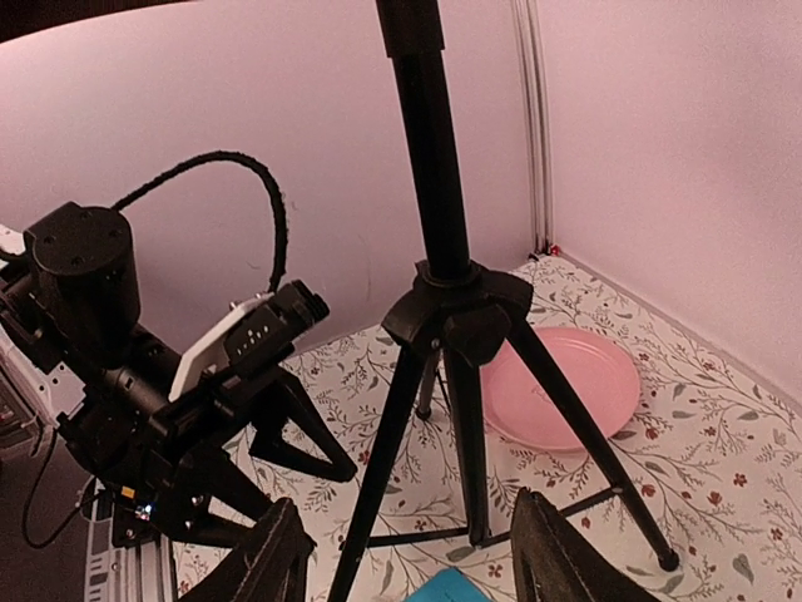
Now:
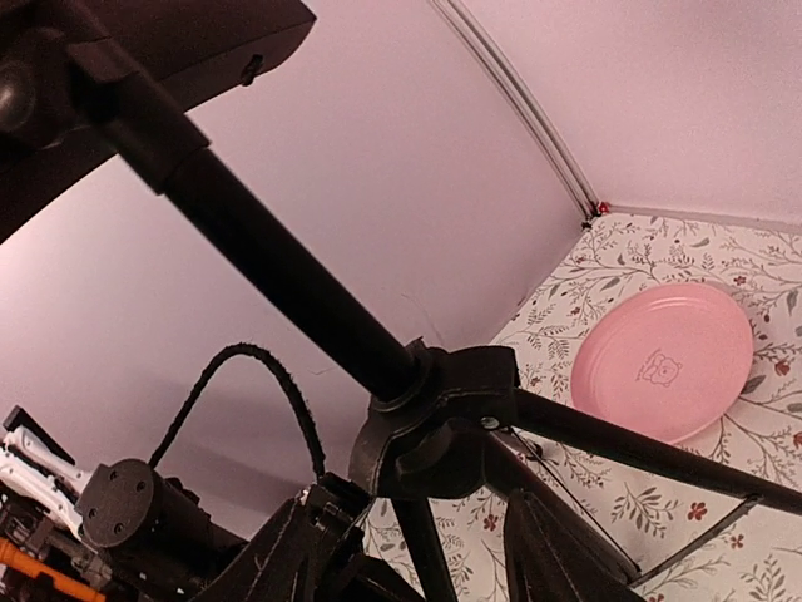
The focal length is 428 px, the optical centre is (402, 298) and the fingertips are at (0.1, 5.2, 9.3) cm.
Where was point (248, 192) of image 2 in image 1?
[446, 97]
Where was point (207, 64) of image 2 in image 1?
out of view
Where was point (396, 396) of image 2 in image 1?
[448, 279]
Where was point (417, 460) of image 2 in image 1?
[467, 321]
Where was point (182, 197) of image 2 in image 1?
[413, 74]
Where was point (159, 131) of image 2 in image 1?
[423, 23]
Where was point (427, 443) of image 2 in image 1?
[475, 313]
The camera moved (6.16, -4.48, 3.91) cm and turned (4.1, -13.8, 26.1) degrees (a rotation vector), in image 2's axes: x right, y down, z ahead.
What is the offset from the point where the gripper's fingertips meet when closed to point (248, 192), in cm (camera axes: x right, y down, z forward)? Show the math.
Match in image 1: (446, 97)
Lens distortion: noticeable, but triangulation still works here
Corrected for the turn = (446, 97) rotated by (-4.1, 13.8, -26.1) degrees = (460, 106)
Disparity in x = 460 - 248 = 212 px
Pixels from centre = 460 - 402 = 58 px
Depth = (focal length * move right - pixels from centre * move ahead) / disparity = (428 * 6.16 - 58 * 3.91) / 212 = (2636.48 - 226.78) / 212 = 2409.7 / 212 = 11.4 cm
Right of the camera: about -4.4 cm
Down from the camera: about -3.0 cm
From the fingertips = (right, down, depth) - fingertips = (-4.4, -3.0, 11.4) - (0.1, 5.2, 9.3) = (-4.5, -8.2, 2.1) cm
If I closed now, would that point be between the fingertips? no
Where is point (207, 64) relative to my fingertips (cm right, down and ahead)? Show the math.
Match in image 1: out of view, so can't triangulate
Depth: about 17.0 cm
Right of the camera: about -9.4 cm
Down from the camera: about -11.3 cm
From the fingertips = (right, down, depth) - fingertips = (-9.4, -11.3, 17.0) - (0.1, 5.2, 9.3) = (-9.5, -16.5, 7.7) cm
If I closed now, would that point be between the fingertips? no
